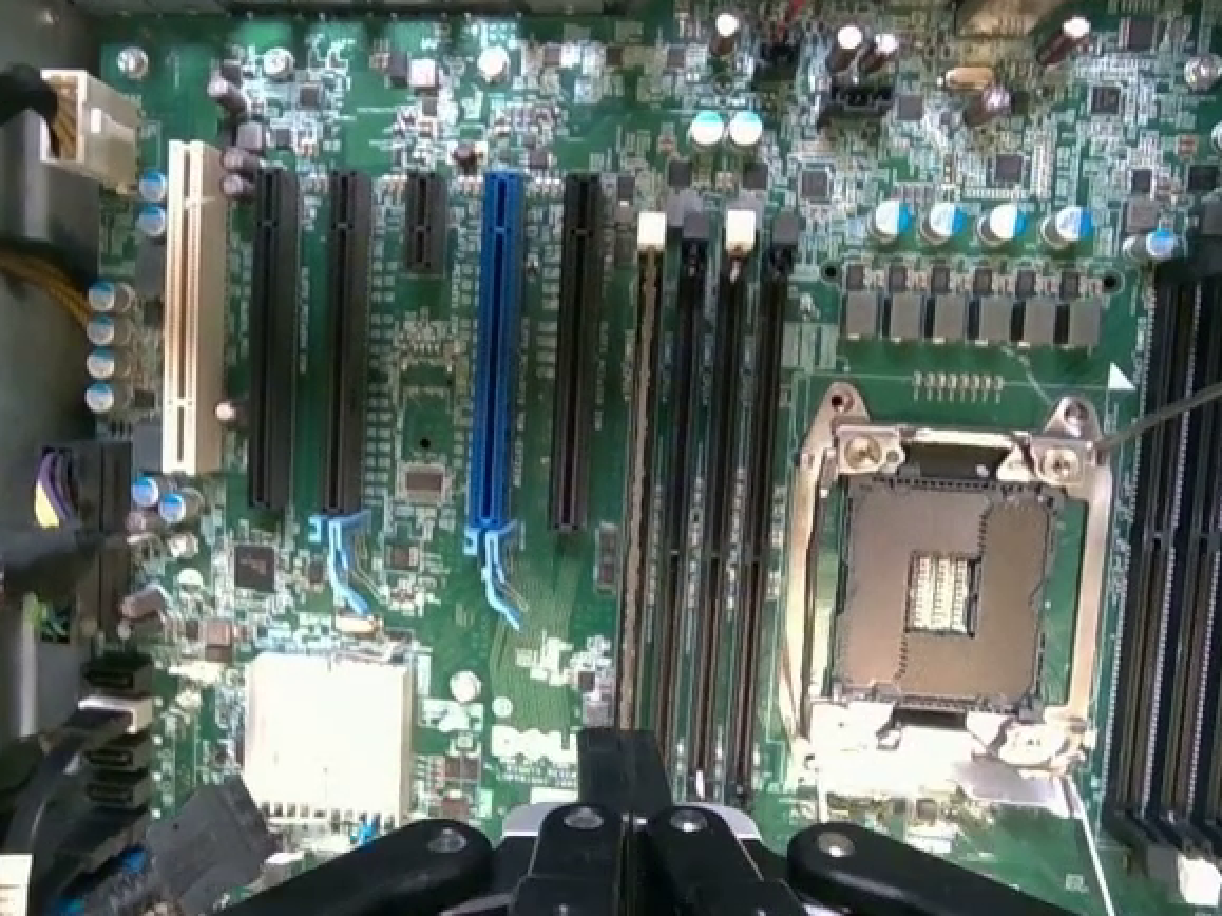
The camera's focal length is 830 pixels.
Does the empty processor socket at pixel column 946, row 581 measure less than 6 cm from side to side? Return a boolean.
true
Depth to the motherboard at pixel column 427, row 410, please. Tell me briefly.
22.5 cm, roughly.
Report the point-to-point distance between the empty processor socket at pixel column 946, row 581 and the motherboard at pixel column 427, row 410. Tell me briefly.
Looks like 14.2 cm.
